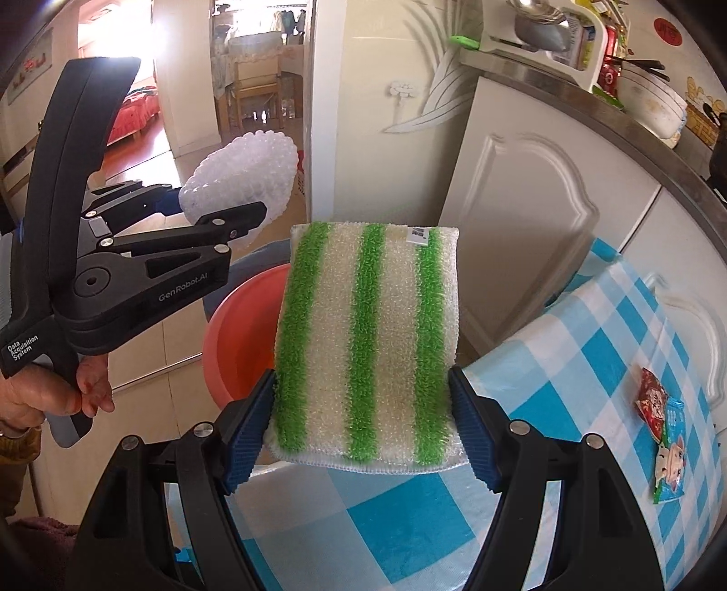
Quick check: width of the green-and-white striped sponge cloth?
(A) 0.077 m (B) 0.039 m
A

How far does the camera sit from the bucket?
(A) 0.041 m (B) 0.160 m (C) 0.081 m (D) 0.316 m
D

